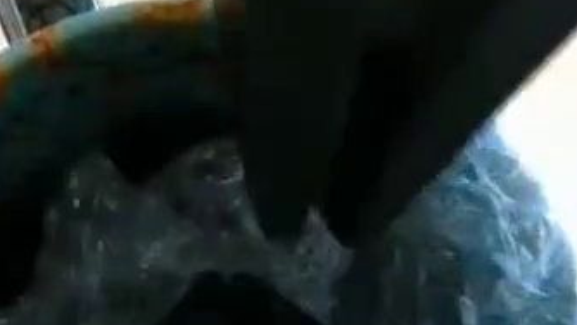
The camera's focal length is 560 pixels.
Checking: how far is the spot at pixel (187, 246) from my camera right now?
=> Roughly 10.5 cm.
How far does the camera sit from the spot at pixel (237, 280)?
=> Roughly 9.8 cm.
Taking depth into account, what's the distance between the spot at pixel (237, 280) and the spot at pixel (320, 299)?
=> Roughly 1.8 cm.
Tell me whether the spot at pixel (558, 97) is closer to the camera than the spot at pixel (320, 299). Yes or no?
=> No.
Distance of the spot at pixel (104, 170) from the lens?
=> Roughly 11.1 cm.
Is it more than 6 cm from the camera to the spot at pixel (410, 282)? Yes or no?
=> Yes.
Find out if the spot at pixel (410, 303) is farther than 6 cm from the camera
Yes or no?
=> Yes.
